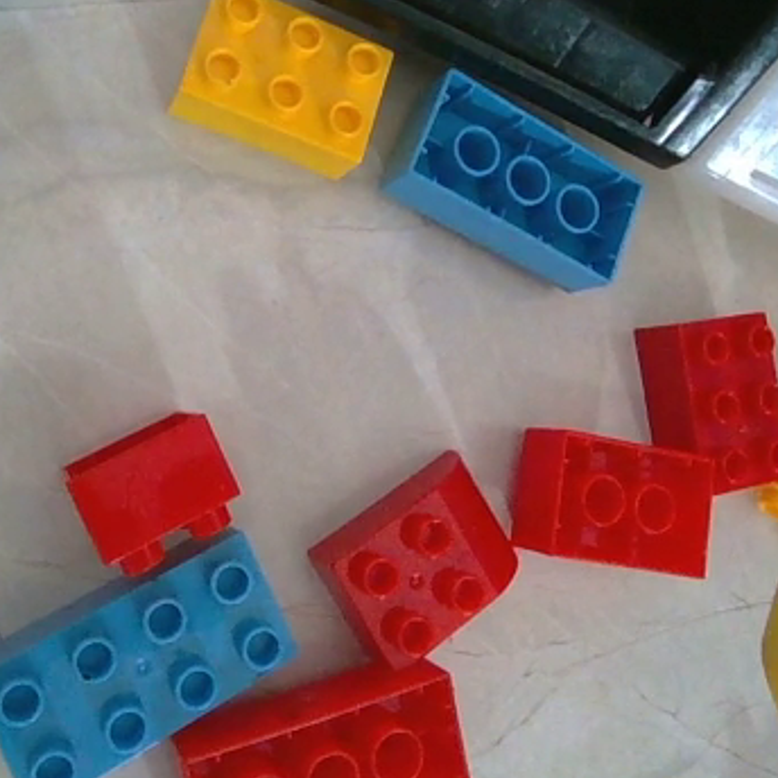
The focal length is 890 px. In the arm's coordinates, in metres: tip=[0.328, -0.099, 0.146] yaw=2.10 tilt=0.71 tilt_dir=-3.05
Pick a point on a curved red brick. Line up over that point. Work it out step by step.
Curved red brick: at (415, 555)
Going straight down, the gripper lands at: (161, 533)
Offset right in the image ≈ 0.064 m
Offset up in the image ≈ -0.008 m
Image right, in the arm's axes = (cos(yaw), sin(yaw)) = (cos(2.10), sin(2.10)) = (-0.505, 0.863)
Image up, in the arm's axes = (-sin(yaw), cos(yaw)) = (-0.863, -0.505)
Move = offset right × image right + offset up × image up = 0.064 × (-0.505, 0.863) + (-0.008) × (-0.863, -0.505) = (-0.025, 0.059) m
New position = tip + move = (0.328, -0.099) + (-0.025, 0.059) = (0.303, -0.040) m
Distance to move = √((-0.025)² + 0.059²) = 0.064 m
Lined up before moving (within 0.02 m)? 0.064 ≥ 0.02, so no
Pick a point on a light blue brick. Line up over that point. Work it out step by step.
Light blue brick: at (136, 663)
Going straight down, the gripper lands at: (161, 533)
Offset right in the image ≈ -0.002 m
Offset up in the image ≈ -0.028 m
Image right, in the arm's axes = (cos(yaw), sin(yaw)) = (cos(2.10), sin(2.10)) = (-0.505, 0.863)
Image up, in the arm's axes = (-sin(yaw), cos(yaw)) = (-0.863, -0.505)
Move = offset right × image right + offset up × image up = -0.002 × (-0.505, 0.863) + (-0.028) × (-0.863, -0.505) = (0.025, 0.012) m
New position = tip + move = (0.328, -0.099) + (0.025, 0.012) = (0.353, -0.087) m
Distance to move = √(0.025² + 0.012²) = 0.028 m
Lined up before moving (within 0.02 m)? 0.028 ≥ 0.02, so no
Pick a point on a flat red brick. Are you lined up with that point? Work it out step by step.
Flat red brick: at (324, 758)
Going straight down, the gripper lands at: (161, 533)
Offset right in the image ≈ 0.039 m
Offset up in the image ≈ -0.051 m
Image right, in the arm's axes = (cos(yaw), sin(yaw)) = (cos(2.10), sin(2.10)) = (-0.505, 0.863)
Image up, in the arm's axes = (-sin(yaw), cos(yaw)) = (-0.863, -0.505)
Move = offset right × image right + offset up × image up = 0.039 × (-0.505, 0.863) + (-0.051) × (-0.863, -0.505) = (0.024, 0.059) m
New position = tip + move = (0.328, -0.099) + (0.024, 0.059) = (0.352, -0.040) m
Distance to move = √(0.024² + 0.059²) = 0.064 m
Lined up (within 0.02 m)? 0.064 ≥ 0.02, so no
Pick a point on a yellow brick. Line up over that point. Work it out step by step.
Yellow brick: at (283, 75)
Going straight down, the gripper lands at: (161, 533)
Offset right in the image ≈ 0.029 m
Offset up in the image ≈ 0.105 m
Image right, in the arm's axes = (cos(yaw), sin(yaw)) = (cos(2.10), sin(2.10)) = (-0.505, 0.863)
Image up, in the arm's axes = (-sin(yaw), cos(yaw)) = (-0.863, -0.505)
Move = offset right × image right + offset up × image up = 0.029 × (-0.505, 0.863) + 0.105 × (-0.863, -0.505) = (-0.105, -0.028) m
New position = tip + move = (0.328, -0.099) + (-0.105, -0.028) = (0.223, -0.127) m
Distance to move = √((-0.105)² + (-0.028)²) = 0.109 m
Lined up before moving (within 0.02 m)? 0.109 ≥ 0.02, so no
